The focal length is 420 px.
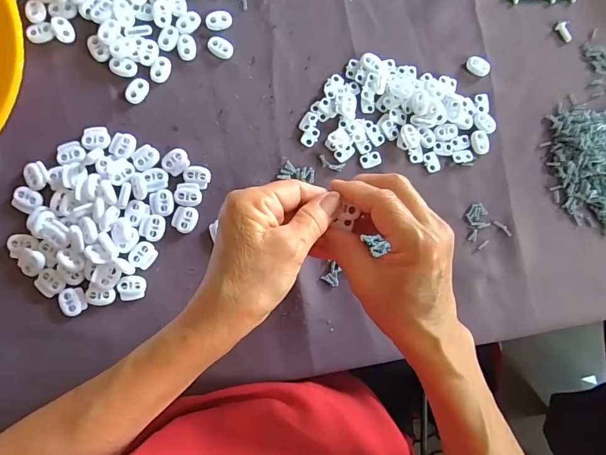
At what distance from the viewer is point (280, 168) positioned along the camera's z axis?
36.6 cm

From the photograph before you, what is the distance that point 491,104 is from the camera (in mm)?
401

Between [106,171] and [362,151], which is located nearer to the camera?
[106,171]

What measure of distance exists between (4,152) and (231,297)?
0.254m

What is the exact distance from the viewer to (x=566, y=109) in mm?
408

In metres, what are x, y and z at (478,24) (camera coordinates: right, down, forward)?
(0.171, -0.198, 0.407)

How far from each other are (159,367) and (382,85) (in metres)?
0.298

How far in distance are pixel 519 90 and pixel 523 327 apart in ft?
0.742

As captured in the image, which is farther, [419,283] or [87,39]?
[87,39]

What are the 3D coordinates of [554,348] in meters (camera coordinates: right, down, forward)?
(0.551, 0.265, 0.913)

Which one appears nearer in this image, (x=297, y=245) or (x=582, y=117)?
(x=297, y=245)

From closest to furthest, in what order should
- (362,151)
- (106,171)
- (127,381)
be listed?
(127,381) < (106,171) < (362,151)

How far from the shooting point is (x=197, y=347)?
23.0 cm

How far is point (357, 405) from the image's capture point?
36.4cm

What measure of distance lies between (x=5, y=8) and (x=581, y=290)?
0.540 m

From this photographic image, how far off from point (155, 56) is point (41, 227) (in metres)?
0.170

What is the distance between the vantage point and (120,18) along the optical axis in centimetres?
35.4

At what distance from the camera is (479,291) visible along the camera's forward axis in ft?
1.241

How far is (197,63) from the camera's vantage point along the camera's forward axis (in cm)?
36.8

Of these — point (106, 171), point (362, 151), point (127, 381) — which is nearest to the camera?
point (127, 381)

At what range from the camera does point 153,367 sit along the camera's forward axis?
23.2cm

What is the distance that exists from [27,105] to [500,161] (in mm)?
422

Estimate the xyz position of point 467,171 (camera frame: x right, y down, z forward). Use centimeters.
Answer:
(15.3, -5.2, 38.9)
